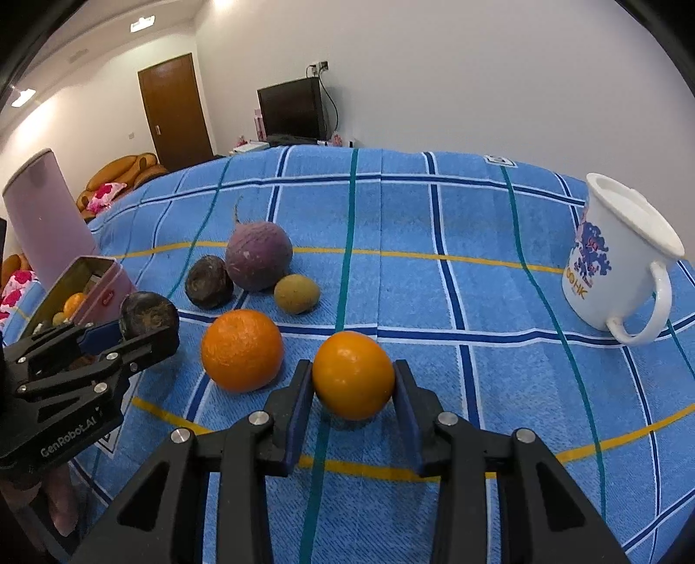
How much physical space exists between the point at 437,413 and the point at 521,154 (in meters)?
1.16

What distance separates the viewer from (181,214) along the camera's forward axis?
0.25 m

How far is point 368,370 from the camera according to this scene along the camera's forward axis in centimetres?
10.0

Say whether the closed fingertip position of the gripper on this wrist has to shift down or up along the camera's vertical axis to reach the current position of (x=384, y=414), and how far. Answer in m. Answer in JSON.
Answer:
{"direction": "down", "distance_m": 0.021}

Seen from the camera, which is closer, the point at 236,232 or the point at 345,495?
the point at 345,495

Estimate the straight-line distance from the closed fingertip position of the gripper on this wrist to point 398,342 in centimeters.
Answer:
3.7

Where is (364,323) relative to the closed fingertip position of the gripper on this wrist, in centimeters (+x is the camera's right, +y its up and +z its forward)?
(0.7, 2.2, 3.5)

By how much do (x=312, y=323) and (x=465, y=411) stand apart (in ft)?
0.35

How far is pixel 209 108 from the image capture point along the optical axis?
109.11 inches

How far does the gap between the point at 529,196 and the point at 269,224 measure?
23.5 cm

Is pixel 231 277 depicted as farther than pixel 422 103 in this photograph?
No

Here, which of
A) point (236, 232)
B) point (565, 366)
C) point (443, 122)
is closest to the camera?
point (565, 366)

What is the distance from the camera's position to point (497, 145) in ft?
2.82

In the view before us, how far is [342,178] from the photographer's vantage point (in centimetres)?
23.5

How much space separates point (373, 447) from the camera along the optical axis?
0.368ft

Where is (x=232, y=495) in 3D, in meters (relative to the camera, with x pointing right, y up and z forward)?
(-0.027, -0.044, 0.043)

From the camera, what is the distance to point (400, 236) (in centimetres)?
22.1

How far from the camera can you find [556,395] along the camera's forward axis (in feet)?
0.36

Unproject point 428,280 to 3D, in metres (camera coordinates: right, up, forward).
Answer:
(0.056, 0.013, 0.187)

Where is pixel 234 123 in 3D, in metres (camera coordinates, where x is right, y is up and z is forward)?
(-1.402, 2.111, 2.464)

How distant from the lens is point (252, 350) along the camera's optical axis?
0.401ft

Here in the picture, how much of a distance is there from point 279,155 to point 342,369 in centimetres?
25.1

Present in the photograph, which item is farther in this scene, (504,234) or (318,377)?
(504,234)

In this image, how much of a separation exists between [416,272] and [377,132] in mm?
1414

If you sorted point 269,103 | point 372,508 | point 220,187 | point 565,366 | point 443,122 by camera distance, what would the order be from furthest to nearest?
1. point 269,103
2. point 443,122
3. point 220,187
4. point 565,366
5. point 372,508

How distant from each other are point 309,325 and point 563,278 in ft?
0.70

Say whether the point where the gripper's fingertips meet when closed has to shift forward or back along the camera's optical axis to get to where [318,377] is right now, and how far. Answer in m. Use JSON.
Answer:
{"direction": "back", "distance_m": 0.024}
